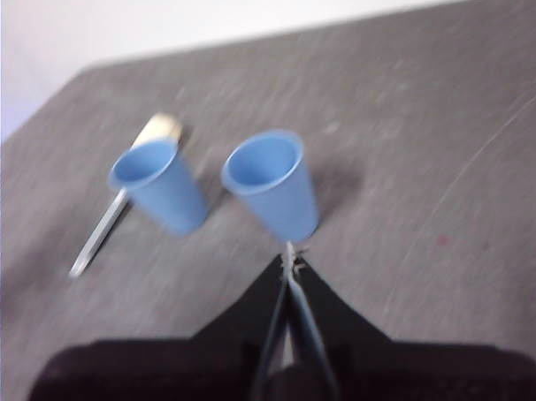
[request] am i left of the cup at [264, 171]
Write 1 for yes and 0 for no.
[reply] 0
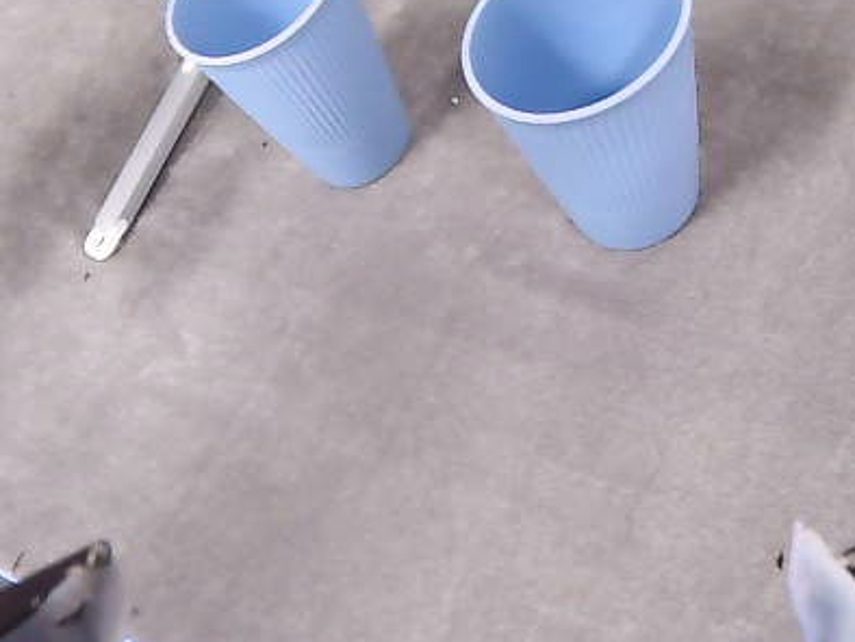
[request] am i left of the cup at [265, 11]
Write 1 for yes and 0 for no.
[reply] 0
